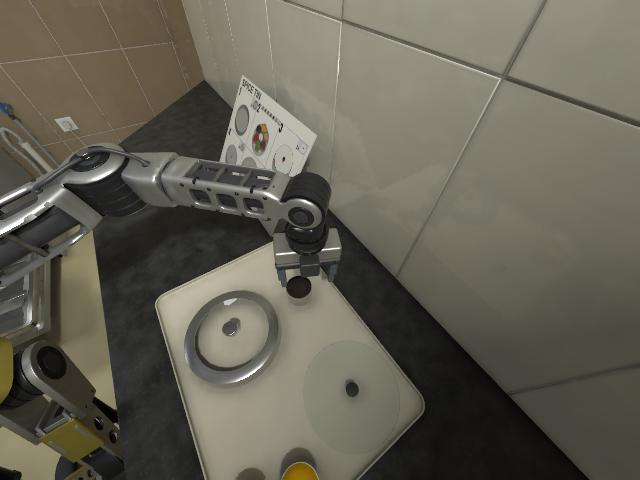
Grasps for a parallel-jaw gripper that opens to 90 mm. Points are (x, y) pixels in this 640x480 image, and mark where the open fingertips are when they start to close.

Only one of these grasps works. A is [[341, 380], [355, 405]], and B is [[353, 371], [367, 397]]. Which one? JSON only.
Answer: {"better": "A", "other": "slips"}

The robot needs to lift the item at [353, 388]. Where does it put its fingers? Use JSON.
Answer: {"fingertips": [[343, 381], [359, 400]]}

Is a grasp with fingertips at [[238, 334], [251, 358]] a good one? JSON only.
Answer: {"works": false, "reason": "finger_hits_object"}

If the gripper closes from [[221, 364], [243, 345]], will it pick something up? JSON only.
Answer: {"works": false, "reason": "misses"}

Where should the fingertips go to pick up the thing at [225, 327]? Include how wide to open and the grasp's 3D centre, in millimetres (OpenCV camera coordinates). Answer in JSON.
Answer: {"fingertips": [[223, 341], [243, 324]], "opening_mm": 50, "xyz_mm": [-180, 194, 513]}

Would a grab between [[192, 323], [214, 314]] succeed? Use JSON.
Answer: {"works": false, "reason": "finger_hits_object"}

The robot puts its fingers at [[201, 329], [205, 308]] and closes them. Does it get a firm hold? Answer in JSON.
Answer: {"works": false, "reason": "finger_hits_object"}

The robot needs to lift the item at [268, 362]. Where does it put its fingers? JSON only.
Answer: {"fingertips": [[187, 376], [208, 358]]}

